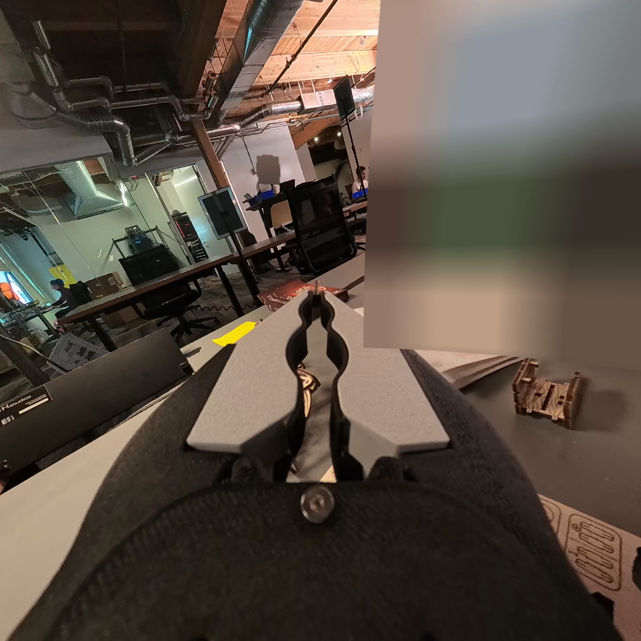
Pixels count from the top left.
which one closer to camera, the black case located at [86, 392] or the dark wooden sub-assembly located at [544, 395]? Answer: The dark wooden sub-assembly is closer.
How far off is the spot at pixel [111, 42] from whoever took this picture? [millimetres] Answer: Maybe 3146 mm.
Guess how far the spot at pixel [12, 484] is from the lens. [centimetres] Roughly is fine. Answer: Around 36 cm.
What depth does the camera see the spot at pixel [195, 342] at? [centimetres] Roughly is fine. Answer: Maybe 52 cm.
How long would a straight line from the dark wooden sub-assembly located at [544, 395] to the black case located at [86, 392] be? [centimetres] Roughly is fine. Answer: approx 55 cm
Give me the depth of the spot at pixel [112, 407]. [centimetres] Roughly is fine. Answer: It's about 40 cm away.
